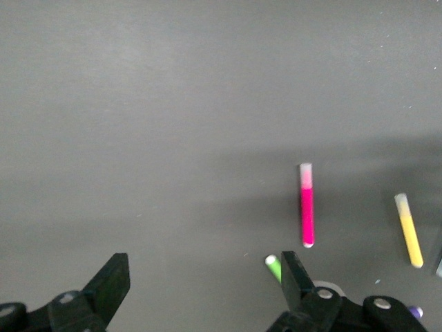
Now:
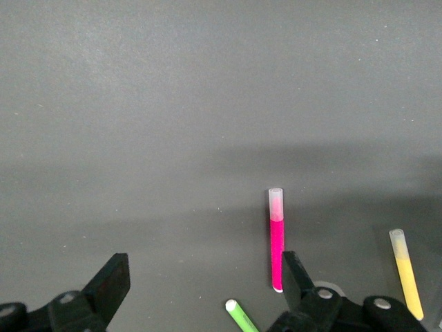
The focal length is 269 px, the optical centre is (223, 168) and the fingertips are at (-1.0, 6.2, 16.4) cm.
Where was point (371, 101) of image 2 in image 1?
[378, 93]
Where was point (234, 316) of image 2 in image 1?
[272, 270]
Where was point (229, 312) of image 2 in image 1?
[268, 266]
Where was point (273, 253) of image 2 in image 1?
[304, 215]
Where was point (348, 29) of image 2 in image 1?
[359, 39]
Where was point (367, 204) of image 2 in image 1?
[377, 173]
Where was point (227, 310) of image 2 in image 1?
[267, 265]
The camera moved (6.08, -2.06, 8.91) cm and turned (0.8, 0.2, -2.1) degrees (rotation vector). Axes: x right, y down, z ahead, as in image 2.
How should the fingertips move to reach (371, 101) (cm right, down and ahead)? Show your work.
Same point in image 1: (378, 93)
Lens distortion: small
With the camera's turn undone = (378, 93) rotated by (-0.8, -0.2, 2.1) degrees = (379, 103)
Shift in x = 379 - 371 = 8 px, too small to triangulate
Depth by eye: about 28.7 cm
Right of the camera: about 16.0 cm
Down from the camera: about -7.3 cm
From the fingertips = (right, down, depth) - fingertips = (16.0, -7.3, 28.7) - (-1.0, 6.2, 16.4) = (17.0, -13.5, 12.3) cm
Between the fingers? no
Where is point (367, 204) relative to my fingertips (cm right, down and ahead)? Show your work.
Same point in image 1: (377, 173)
Lens distortion: small
With the camera's turn undone = (377, 173) rotated by (-0.8, -0.2, 2.1) degrees = (375, 182)
Shift in y = 182 - 204 = -22 px
Pixels from centre = 182 - 168 = 14 px
Depth = (focal length * move down - pixels from centre * move ahead) / shift = (269 * (-2.06) - 14 * 8.91) / (-22) = (-554.14 - 124.74) / (-22) = -678.88 / (-22) = 30.9 cm
Right of the camera: about 16.7 cm
Down from the camera: about 4.1 cm
From the fingertips = (right, down, depth) - fingertips = (16.7, 4.1, 30.9) - (-1.0, 6.2, 16.4) = (17.7, -2.1, 14.5) cm
Between the fingers? no
